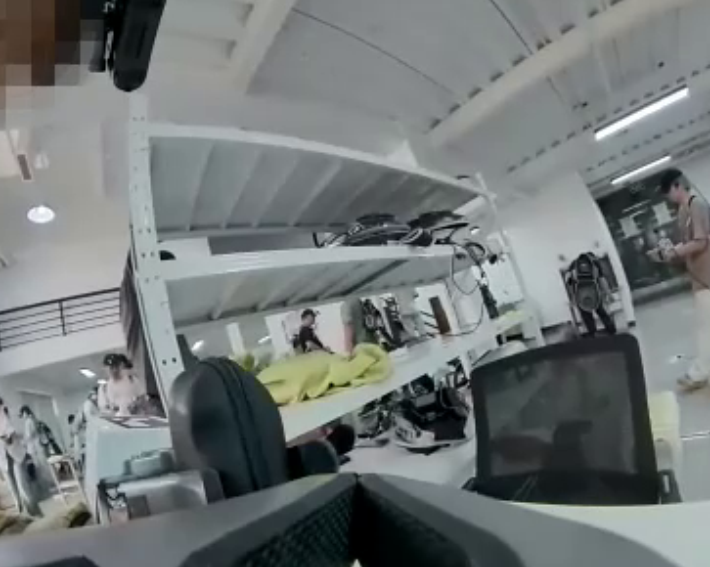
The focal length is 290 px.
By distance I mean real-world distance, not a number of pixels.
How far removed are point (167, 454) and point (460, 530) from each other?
17.5cm

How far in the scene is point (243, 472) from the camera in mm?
109

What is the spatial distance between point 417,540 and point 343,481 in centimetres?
3.3

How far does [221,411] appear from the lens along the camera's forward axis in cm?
12.1

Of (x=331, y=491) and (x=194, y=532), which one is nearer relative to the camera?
(x=194, y=532)

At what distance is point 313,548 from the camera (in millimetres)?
65

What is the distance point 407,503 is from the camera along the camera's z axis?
0.232 feet

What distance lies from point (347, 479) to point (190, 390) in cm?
8.7

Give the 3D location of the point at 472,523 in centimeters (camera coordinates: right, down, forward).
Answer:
(3.0, 6.0, 5.7)

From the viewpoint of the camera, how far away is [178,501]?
0.092 m

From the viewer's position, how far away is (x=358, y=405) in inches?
30.39

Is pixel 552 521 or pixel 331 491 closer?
pixel 552 521

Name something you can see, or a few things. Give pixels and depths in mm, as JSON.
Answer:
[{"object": "case", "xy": [229, 421], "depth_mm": 120}]

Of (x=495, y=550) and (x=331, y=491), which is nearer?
(x=495, y=550)

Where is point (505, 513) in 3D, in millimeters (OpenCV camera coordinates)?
(41, 60, 59)

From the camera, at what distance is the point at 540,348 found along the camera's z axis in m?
0.772

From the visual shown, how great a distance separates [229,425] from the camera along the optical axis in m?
0.119
